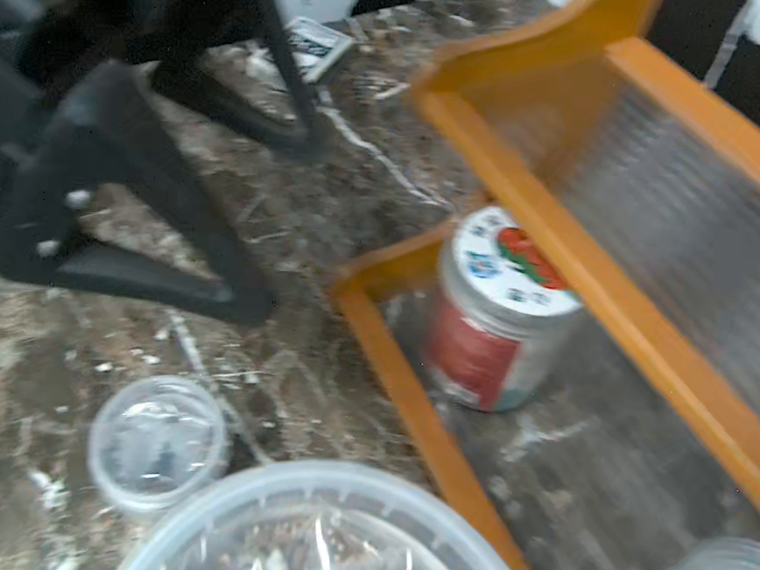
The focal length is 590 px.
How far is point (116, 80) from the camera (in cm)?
13.5
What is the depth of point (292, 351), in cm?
40.6
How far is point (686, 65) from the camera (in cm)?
59.0
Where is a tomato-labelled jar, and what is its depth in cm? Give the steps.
Pixel: (505, 315)
Edge pixels: (440, 276), (556, 363)
Span in the image = √((556 - 440)² + (363 - 276)²) = 145 px
Actual span ≈ 7.8 cm
Distance from the camera = focal length · actual span / span in the image = 590 · 7.8 / 145 = 31.7 cm
